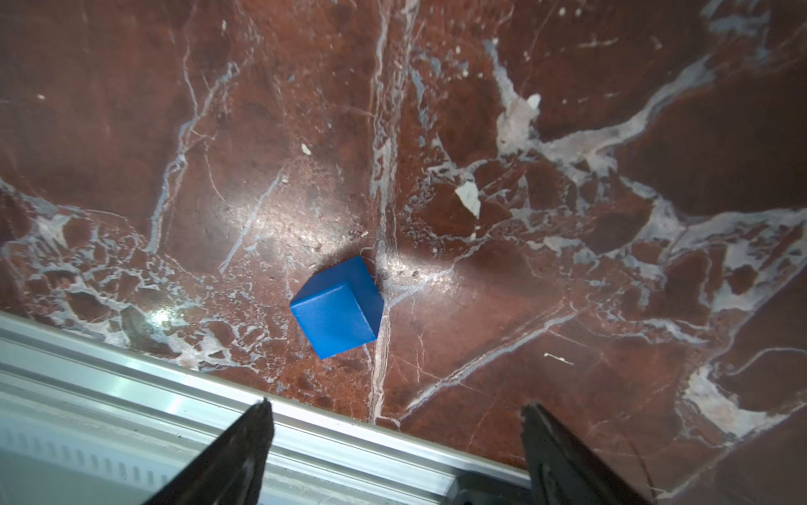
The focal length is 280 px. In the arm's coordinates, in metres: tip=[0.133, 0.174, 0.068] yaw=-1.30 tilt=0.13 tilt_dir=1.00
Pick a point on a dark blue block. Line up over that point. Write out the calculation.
Dark blue block: at (337, 306)
Going straight down, the gripper lands at: (407, 307)
Gap right in the picture ≈ -0.029 m
Gap up in the picture ≈ 0.017 m
Picture right, in the arm's axes = (cos(yaw), sin(yaw)) = (cos(-1.30), sin(-1.30)) = (0.267, -0.964)
Picture up, in the arm's axes = (-sin(yaw), cos(yaw)) = (0.964, 0.267)
Move = gap right × picture right + gap up × picture up = -0.029 × (0.267, -0.964) + 0.017 × (0.964, 0.267) = (0.009, 0.032) m
New position = tip + move = (0.133, 0.174) + (0.009, 0.032) = (0.142, 0.206) m
Distance to move = √(0.009² + 0.032²) = 0.033 m
Already lined up (within 0.02 m)? 0.033 ≥ 0.02, so no
